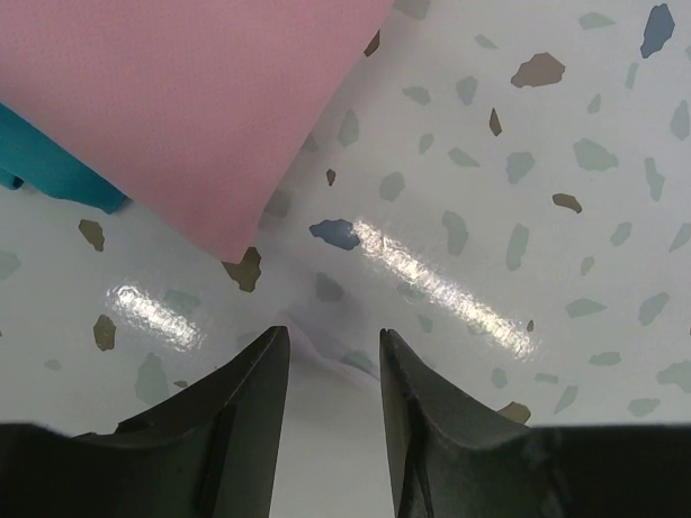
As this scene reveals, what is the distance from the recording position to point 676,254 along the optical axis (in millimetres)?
184

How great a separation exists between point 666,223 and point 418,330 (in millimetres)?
117

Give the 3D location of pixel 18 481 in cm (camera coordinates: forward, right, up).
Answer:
(3.3, -2.5, -1.7)

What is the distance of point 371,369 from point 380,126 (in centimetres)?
9.7

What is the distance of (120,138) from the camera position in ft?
0.39

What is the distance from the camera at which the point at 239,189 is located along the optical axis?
0.410ft

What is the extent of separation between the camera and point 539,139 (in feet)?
0.57

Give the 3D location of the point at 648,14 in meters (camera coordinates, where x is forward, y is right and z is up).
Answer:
(0.173, 0.123, 0.099)

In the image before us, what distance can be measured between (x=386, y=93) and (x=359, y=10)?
4.8 cm

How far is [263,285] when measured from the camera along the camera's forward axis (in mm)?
172

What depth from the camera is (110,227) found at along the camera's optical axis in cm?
16.6

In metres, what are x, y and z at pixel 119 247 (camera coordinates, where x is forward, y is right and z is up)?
(0.166, -0.085, 0.004)

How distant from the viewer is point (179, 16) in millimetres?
115

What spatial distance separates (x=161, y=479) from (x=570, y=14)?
0.671ft

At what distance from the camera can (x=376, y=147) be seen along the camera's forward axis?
0.17 m

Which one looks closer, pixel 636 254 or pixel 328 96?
pixel 328 96

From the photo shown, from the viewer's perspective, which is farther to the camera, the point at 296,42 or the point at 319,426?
the point at 319,426

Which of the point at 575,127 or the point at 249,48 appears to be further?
the point at 575,127

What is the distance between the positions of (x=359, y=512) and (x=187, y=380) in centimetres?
9.2

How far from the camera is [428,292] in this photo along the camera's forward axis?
17.7 cm

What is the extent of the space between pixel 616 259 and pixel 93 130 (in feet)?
0.65
